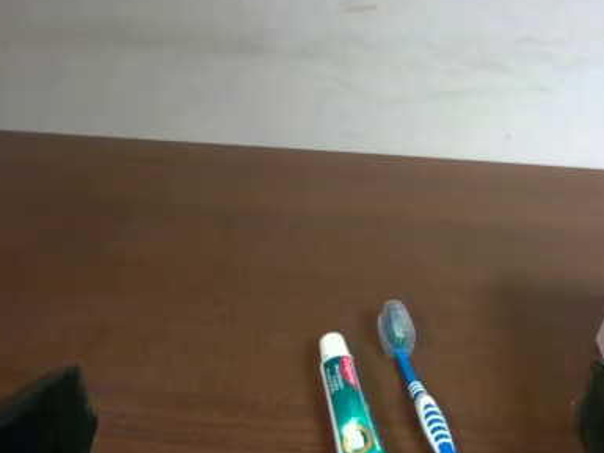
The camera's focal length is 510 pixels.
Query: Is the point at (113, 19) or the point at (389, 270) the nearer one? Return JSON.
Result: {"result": "point at (389, 270)"}
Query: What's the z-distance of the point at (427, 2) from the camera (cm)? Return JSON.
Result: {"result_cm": 52.3}
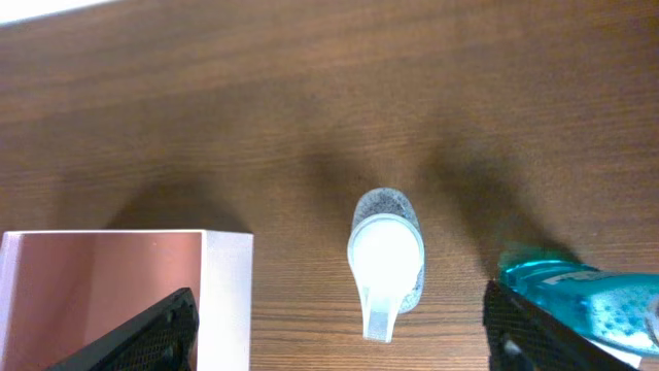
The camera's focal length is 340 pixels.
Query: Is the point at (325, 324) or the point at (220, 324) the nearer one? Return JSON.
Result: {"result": "point at (220, 324)"}
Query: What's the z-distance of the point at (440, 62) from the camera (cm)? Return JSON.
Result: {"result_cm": 33.5}
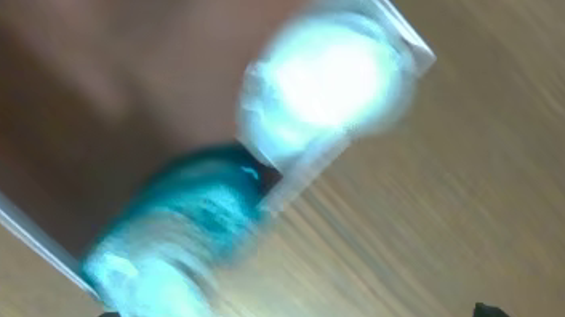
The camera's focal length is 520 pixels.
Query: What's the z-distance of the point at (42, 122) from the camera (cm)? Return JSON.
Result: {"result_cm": 31.2}
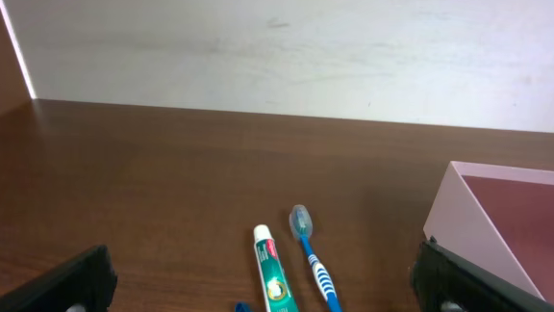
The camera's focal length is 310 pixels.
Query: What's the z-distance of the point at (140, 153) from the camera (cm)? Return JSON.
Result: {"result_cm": 47.1}
